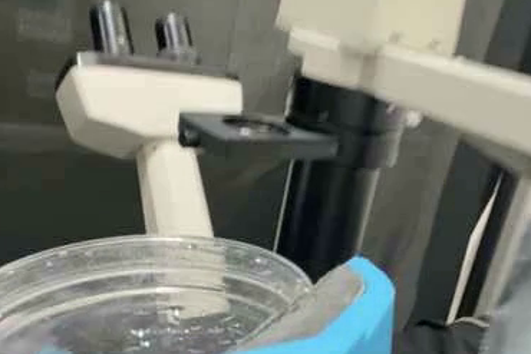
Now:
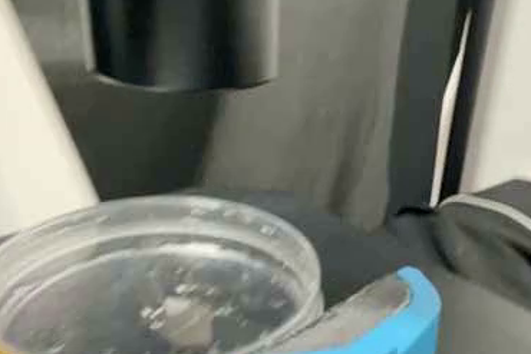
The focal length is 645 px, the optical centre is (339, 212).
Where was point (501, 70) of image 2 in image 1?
[520, 220]
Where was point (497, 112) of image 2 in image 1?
[512, 252]
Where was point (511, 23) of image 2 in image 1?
out of view
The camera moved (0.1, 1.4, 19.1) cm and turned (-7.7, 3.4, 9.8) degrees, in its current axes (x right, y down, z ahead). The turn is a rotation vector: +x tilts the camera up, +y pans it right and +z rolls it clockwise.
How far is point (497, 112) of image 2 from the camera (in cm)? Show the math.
Same point in image 1: (512, 252)
Lens distortion: small
With the camera's turn undone = (512, 252) rotated by (7.7, -3.4, -9.8) degrees = (469, 139)
Parallax in x = 469 - 497 = -28 px
Pixels from centre = 469 - 339 = 130 px
Depth = (focal length * move right - pixels from centre * move ahead) / parallax = (645 * 0.1 - 130 * 19.1) / (-28) = (64.5 - 2483) / (-28) = -2418.5 / (-28) = 86.4 cm
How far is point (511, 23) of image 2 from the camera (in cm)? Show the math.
Same point in image 1: out of view, so can't triangulate
Depth: about 82.6 cm
